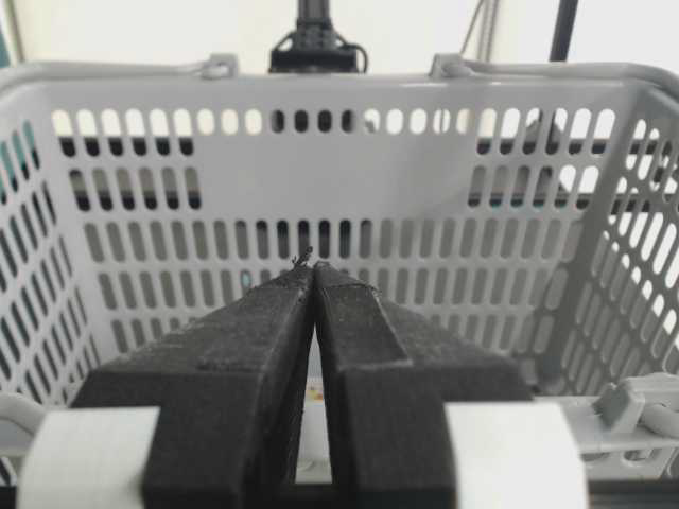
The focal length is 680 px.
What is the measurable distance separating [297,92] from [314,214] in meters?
0.102

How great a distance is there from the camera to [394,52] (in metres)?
1.214

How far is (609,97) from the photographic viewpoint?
0.447 m

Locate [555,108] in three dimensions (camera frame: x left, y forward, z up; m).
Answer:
(-0.155, 0.457, 0.096)

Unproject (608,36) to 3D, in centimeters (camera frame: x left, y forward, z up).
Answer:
(-55.8, 133.2, 42.4)

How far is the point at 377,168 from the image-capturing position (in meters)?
0.490

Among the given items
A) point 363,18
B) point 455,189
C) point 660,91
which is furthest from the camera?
point 363,18

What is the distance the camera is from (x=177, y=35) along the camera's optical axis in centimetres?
121.1

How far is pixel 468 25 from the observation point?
120.5 cm

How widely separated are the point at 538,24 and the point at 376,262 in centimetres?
91.5

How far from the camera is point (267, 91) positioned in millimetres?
439

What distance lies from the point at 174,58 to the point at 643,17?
910mm

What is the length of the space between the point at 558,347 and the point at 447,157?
191 millimetres

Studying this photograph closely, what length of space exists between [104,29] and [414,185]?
91.2 cm

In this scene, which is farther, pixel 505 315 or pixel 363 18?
pixel 363 18

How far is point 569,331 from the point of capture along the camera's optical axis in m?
0.541

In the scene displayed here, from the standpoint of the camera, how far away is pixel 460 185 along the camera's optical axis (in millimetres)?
504

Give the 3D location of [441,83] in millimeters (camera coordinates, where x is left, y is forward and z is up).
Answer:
(-75, 440, 109)

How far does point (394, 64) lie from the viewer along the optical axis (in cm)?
122.4

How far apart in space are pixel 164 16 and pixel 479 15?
0.566m

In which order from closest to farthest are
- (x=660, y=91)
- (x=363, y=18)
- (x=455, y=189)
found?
1. (x=660, y=91)
2. (x=455, y=189)
3. (x=363, y=18)

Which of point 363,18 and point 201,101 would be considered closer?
point 201,101

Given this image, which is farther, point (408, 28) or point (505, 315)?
point (408, 28)
